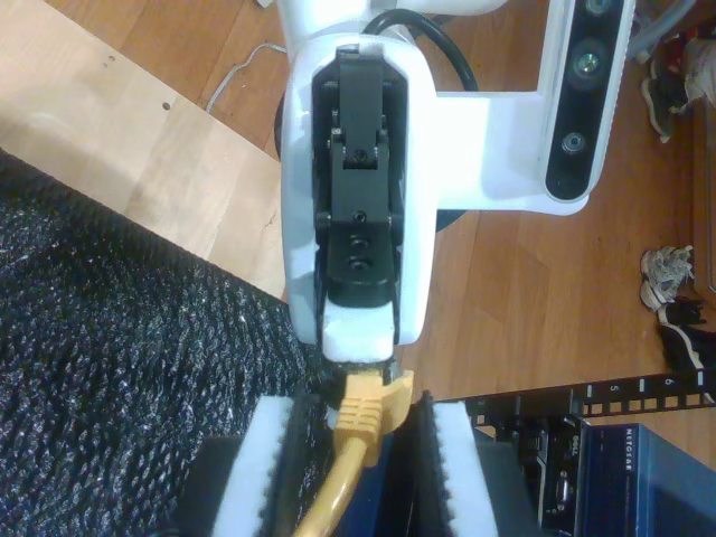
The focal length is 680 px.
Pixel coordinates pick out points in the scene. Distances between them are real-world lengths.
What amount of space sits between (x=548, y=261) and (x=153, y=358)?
6.283 ft

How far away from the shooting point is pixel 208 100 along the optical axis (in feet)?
5.157

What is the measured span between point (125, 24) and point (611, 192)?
1.866 meters

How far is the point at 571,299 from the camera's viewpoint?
2.290 meters

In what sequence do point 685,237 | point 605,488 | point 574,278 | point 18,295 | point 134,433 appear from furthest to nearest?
point 685,237 → point 574,278 → point 605,488 → point 134,433 → point 18,295

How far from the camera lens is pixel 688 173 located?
3130 mm

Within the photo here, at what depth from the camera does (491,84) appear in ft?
7.203

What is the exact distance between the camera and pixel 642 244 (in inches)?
106.18

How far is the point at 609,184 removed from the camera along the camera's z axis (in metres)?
2.629

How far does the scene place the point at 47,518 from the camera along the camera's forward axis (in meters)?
0.430

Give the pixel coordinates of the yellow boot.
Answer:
[369,405]

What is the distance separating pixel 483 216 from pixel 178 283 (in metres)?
1.645

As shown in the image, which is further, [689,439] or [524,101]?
[689,439]

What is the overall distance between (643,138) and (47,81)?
2.759m

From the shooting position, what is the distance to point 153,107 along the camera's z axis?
649 mm

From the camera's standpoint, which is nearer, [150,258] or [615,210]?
[150,258]

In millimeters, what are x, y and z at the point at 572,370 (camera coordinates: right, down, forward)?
(664, 339, 2209)

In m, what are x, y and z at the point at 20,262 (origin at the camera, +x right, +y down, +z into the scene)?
(-0.224, -0.002, 0.446)
